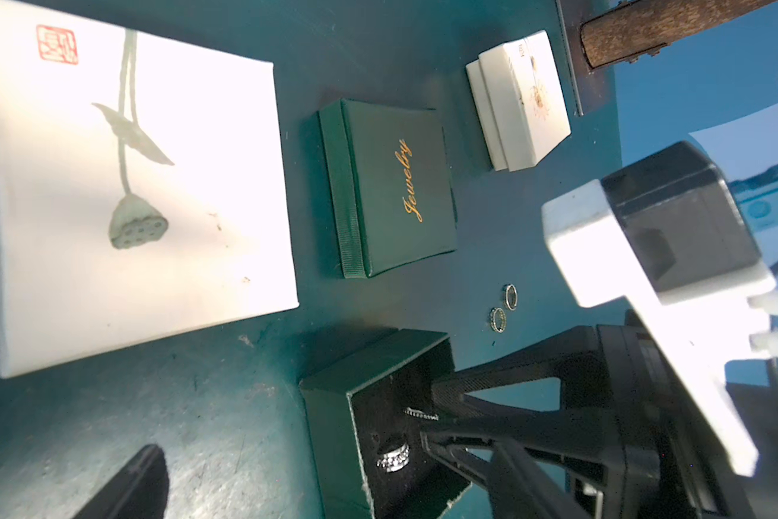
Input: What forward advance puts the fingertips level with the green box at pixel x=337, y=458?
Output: 4.9 cm
